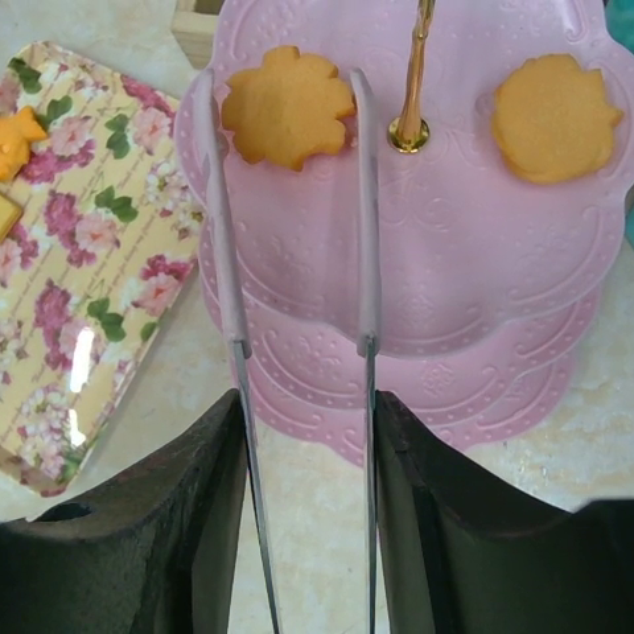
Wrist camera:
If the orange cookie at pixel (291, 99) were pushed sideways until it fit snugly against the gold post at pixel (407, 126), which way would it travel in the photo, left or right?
right
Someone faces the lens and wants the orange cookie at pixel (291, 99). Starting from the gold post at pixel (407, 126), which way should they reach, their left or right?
right
